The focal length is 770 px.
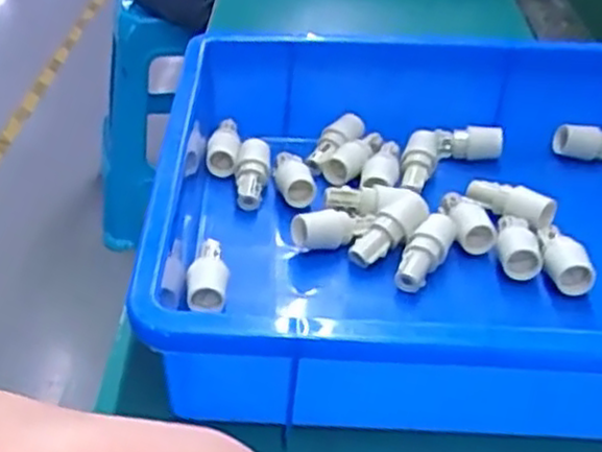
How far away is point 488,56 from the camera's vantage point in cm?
52.5

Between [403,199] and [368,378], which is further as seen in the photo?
[403,199]

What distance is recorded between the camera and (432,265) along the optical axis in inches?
17.25

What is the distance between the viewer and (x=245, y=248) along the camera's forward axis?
450 millimetres

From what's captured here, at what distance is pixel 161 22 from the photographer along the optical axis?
4.596ft

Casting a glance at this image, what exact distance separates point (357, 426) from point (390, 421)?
0.015 metres

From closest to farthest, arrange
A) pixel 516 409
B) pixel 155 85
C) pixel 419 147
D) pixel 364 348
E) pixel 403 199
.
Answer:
pixel 364 348 < pixel 516 409 < pixel 403 199 < pixel 419 147 < pixel 155 85

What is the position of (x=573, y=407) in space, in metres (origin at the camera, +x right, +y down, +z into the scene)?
(0.113, 0.076, 0.331)

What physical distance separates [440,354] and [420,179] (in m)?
0.228

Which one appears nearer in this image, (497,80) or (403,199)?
(403,199)

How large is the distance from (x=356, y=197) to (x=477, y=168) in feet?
0.387

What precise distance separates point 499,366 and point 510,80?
0.289m

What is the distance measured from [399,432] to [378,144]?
0.219 meters

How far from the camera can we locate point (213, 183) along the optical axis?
0.507 m

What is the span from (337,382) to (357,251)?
137 mm

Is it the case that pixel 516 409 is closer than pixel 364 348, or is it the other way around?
pixel 364 348

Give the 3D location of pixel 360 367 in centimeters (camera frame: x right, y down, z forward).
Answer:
(2.3, 5.7, 30.7)

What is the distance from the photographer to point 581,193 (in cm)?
56.5

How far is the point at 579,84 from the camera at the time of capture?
53.9cm

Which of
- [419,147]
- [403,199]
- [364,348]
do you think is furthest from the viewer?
[419,147]

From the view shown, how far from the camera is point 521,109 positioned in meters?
0.564

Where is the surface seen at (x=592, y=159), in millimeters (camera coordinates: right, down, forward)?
(200, -45, 560)

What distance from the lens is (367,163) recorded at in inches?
19.71
